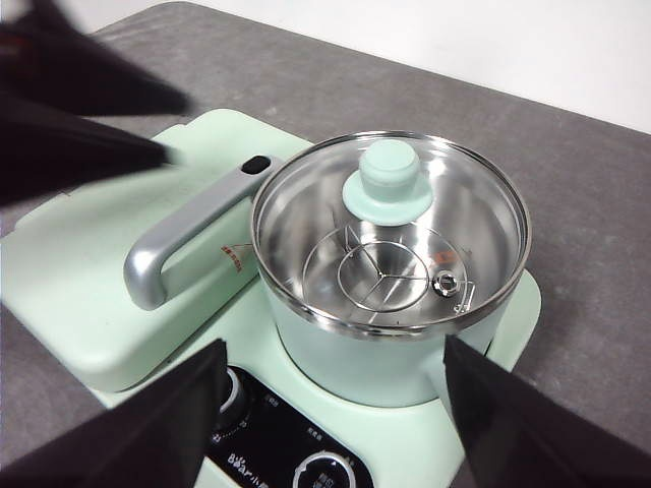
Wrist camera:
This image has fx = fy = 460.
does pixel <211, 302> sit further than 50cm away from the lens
no
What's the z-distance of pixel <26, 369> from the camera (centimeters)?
36.2
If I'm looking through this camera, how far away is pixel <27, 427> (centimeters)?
33.1
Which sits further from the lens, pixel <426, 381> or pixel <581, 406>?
pixel <581, 406>
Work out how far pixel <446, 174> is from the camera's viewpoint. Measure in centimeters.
29.1
